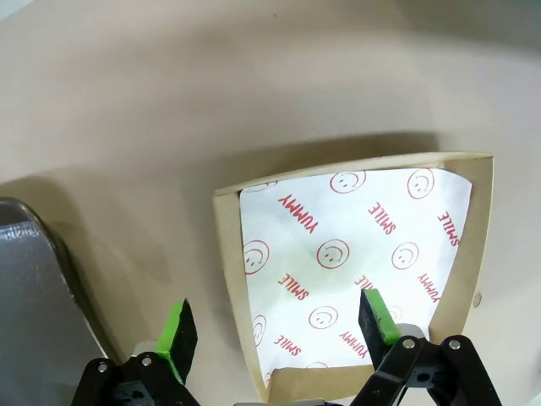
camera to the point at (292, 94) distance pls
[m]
0.132 metres
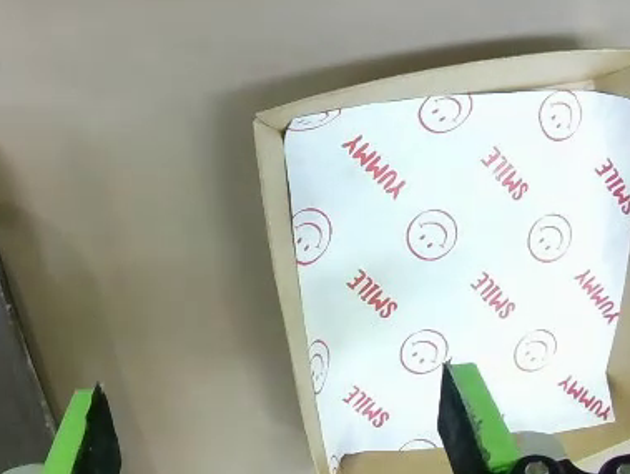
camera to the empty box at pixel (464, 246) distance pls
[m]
0.199 metres
